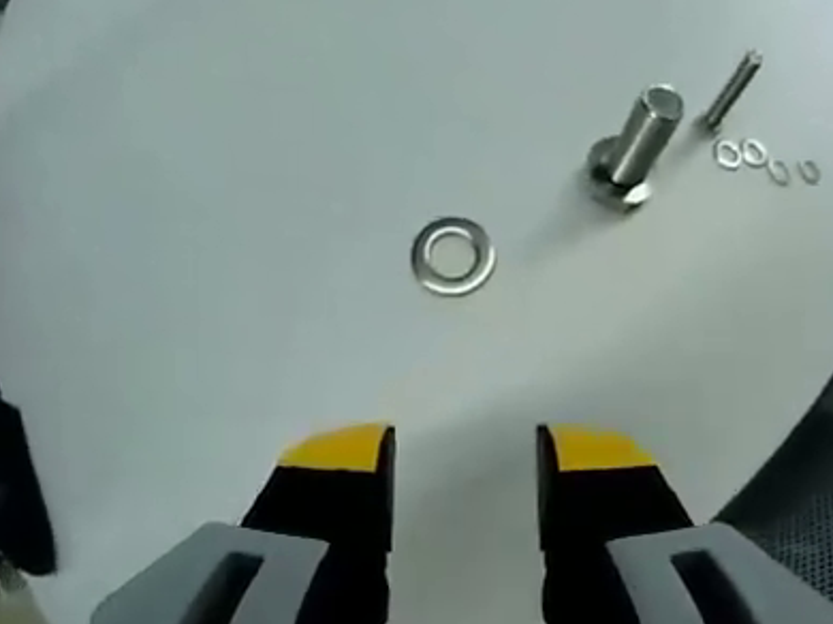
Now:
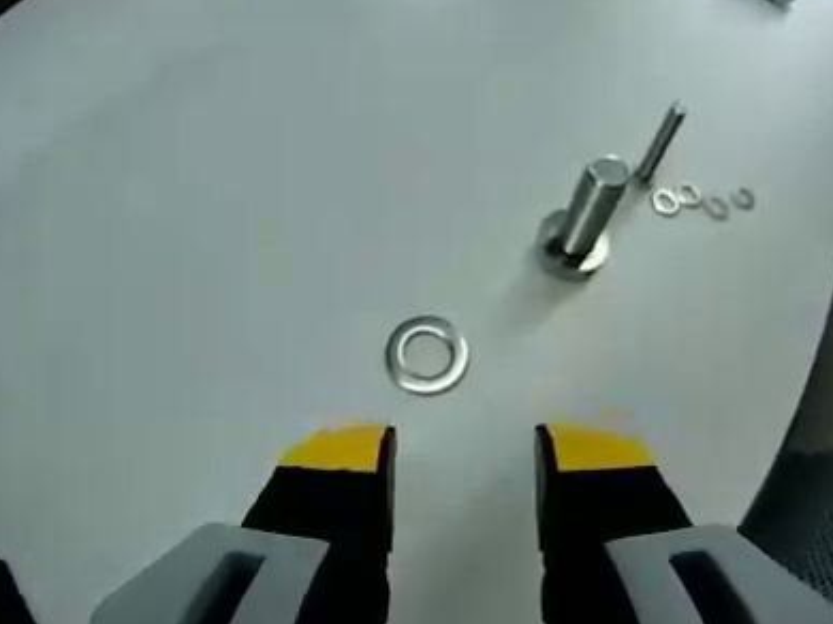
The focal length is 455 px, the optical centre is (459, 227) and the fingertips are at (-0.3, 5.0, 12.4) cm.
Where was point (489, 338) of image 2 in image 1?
[519, 248]
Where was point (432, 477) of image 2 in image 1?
[439, 379]
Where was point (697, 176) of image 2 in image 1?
[765, 136]
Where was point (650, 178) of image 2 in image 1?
[716, 125]
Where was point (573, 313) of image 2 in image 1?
[611, 242]
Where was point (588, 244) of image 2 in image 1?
[636, 177]
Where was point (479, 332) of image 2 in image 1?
[509, 242]
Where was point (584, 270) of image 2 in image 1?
[628, 202]
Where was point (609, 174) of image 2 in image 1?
[664, 105]
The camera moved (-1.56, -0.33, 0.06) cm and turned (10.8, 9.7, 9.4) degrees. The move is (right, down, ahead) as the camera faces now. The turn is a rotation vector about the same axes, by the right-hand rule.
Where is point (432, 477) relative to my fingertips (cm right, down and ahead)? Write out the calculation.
In image 1: (439, 379)
Lens distortion: too large to triangulate
Estimated depth ~ 16.7 cm
Right of the camera ~ -1.1 cm
Down from the camera ~ 10.3 cm
Offset = (right, down, depth) - fingertips = (-1.1, 10.3, 16.7) - (-0.3, 5.0, 12.4) = (-0.8, 5.3, 4.3) cm
Between the fingers? no
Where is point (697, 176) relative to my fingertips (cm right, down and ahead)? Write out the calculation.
In image 1: (765, 136)
Lens distortion: too large to triangulate
Estimated depth ~ 27.1 cm
Right of the camera ~ 15.8 cm
Down from the camera ~ -3.4 cm
Offset = (right, down, depth) - fingertips = (15.8, -3.4, 27.1) - (-0.3, 5.0, 12.4) = (16.1, -8.4, 14.7) cm
Between the fingers? no
